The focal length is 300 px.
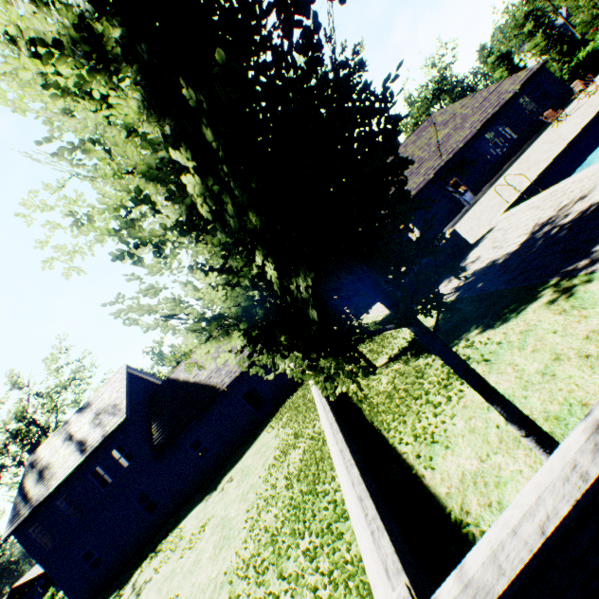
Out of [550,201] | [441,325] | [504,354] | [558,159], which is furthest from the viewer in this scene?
[558,159]

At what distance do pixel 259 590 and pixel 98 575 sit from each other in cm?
2341

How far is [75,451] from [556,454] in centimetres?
2855

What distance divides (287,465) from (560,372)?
8.03 metres

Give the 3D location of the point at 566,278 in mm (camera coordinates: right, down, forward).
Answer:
(4904, -389, 5598)

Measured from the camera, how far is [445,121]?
2703 cm

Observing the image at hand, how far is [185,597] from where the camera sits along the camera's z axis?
806cm

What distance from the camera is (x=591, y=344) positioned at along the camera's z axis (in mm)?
3985

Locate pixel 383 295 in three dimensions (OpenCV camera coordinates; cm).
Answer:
(90, -4, 326)

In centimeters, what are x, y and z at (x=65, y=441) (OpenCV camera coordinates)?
(-1840, 1117, 2377)

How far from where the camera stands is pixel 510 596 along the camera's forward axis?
1976 mm

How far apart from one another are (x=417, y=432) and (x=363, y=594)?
255cm

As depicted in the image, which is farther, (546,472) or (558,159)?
(558,159)

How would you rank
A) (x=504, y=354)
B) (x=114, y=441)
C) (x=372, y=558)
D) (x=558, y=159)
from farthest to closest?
1. (x=114, y=441)
2. (x=558, y=159)
3. (x=504, y=354)
4. (x=372, y=558)

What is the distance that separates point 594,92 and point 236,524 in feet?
89.8

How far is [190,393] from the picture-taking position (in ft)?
75.9

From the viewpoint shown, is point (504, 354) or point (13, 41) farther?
point (504, 354)

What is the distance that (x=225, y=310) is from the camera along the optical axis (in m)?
2.44

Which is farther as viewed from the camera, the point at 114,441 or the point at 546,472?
the point at 114,441

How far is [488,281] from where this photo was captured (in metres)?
8.34

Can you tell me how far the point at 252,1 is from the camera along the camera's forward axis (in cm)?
220

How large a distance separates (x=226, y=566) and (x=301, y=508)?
283 centimetres

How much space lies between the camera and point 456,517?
3.60 metres
